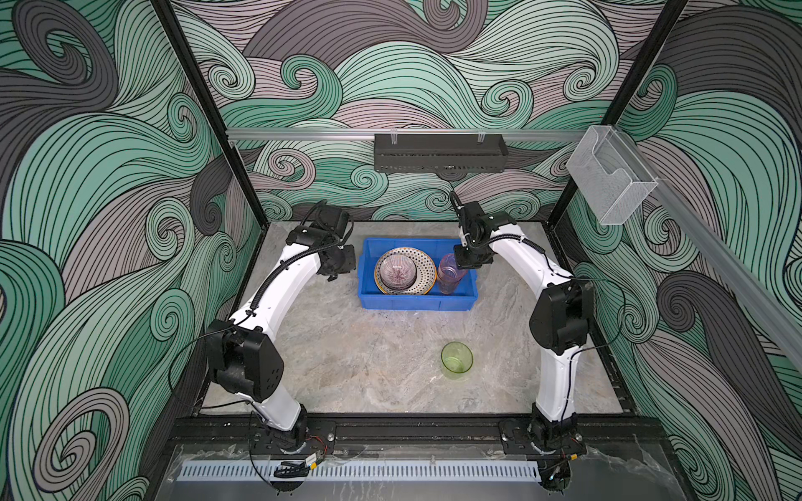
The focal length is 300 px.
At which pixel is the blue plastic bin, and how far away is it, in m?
(374, 297), 0.968 m
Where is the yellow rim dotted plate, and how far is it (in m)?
(426, 267), 1.037 m
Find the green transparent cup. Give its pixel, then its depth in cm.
(457, 358), 87.1 cm
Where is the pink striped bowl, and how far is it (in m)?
(398, 271), 0.987 m
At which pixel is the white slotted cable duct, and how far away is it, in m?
(186, 471), 0.710 m
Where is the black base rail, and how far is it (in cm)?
(190, 436), 76.3 cm
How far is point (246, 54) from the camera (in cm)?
80.9
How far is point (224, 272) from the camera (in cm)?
100.8
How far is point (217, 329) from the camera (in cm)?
44.0
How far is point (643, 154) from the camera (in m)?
0.819
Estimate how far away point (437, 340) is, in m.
0.921
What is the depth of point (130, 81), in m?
0.647
